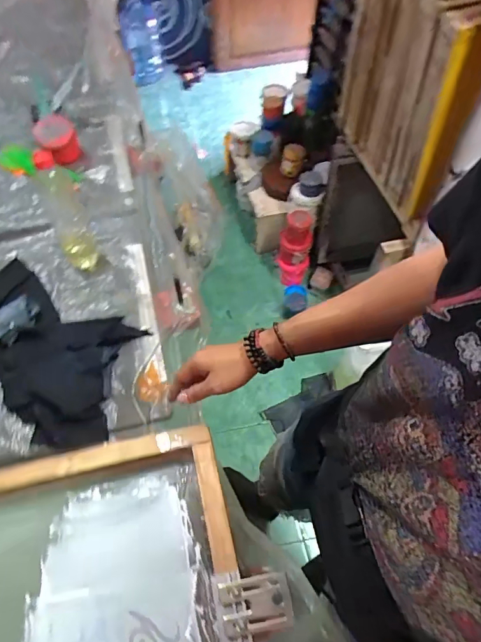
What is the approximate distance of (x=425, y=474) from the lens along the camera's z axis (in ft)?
0.941

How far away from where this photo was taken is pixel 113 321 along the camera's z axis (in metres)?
0.732

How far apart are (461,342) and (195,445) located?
1.337ft

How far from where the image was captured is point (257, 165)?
7.092 feet

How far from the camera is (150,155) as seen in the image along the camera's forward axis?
1120 mm

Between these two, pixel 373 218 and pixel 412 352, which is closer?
pixel 412 352

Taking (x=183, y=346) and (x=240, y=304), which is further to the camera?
(x=240, y=304)

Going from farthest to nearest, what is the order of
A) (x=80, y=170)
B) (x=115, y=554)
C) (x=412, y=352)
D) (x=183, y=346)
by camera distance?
(x=80, y=170) > (x=183, y=346) > (x=115, y=554) > (x=412, y=352)

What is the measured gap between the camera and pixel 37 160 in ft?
2.136

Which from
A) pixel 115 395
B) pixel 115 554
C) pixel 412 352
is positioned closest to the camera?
pixel 412 352

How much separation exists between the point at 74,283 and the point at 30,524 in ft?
1.468

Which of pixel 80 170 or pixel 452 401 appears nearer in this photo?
pixel 452 401

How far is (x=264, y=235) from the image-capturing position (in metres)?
2.108

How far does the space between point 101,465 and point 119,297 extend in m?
0.334

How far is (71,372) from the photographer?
2.224ft

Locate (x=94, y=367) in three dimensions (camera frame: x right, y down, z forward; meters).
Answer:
(-0.248, 0.079, 0.688)

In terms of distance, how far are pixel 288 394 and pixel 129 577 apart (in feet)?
3.675

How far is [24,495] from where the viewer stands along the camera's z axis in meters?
0.547

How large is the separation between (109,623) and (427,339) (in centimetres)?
50.3

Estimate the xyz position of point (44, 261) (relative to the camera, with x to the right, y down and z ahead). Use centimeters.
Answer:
(-40.7, -12.3, 84.2)

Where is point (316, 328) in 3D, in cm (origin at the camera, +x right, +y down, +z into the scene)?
(9.2, 0.9, 50.5)

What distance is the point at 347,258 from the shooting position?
192.7 cm

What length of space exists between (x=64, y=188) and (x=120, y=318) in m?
0.345
